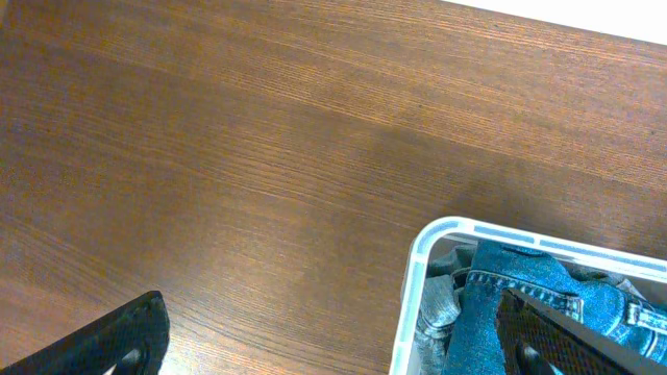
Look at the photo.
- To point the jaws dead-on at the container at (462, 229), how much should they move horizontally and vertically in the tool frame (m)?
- 0.084 meters right, then 0.049 meters down
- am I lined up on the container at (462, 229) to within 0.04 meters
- No
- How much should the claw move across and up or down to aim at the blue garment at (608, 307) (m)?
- 0.187 meters right, then 0.101 meters down
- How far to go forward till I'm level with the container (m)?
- 0.115 meters
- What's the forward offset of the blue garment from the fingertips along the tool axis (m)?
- 0.099 meters
